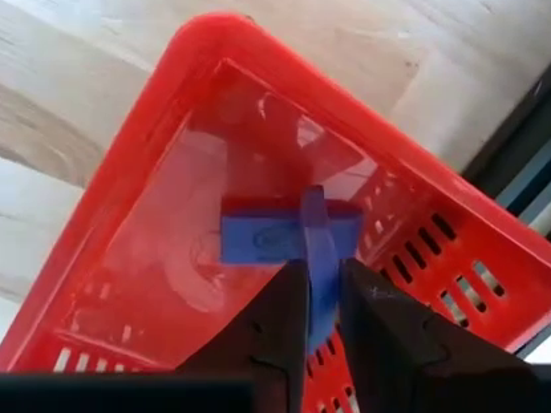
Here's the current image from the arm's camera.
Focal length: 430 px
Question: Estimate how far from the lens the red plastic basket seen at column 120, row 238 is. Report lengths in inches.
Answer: 5.5

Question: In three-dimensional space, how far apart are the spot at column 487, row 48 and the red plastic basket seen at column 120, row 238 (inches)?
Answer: 4.9

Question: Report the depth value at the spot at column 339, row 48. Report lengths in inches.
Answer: 4.7

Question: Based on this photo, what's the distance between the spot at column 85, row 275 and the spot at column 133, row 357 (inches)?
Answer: 1.6

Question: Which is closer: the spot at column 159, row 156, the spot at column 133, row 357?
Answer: spot at column 159, row 156

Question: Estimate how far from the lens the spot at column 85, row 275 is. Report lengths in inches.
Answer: 5.7

